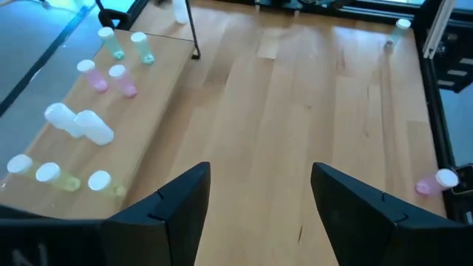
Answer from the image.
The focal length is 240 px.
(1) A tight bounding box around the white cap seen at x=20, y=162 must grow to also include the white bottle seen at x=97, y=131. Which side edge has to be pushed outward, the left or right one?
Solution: Right.
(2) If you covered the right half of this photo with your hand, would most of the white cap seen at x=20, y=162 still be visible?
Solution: Yes.
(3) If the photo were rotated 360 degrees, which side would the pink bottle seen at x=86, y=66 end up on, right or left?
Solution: Left.
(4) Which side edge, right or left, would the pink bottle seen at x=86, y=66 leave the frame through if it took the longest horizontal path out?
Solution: Right.
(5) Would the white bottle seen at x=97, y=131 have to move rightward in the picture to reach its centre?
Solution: Yes.
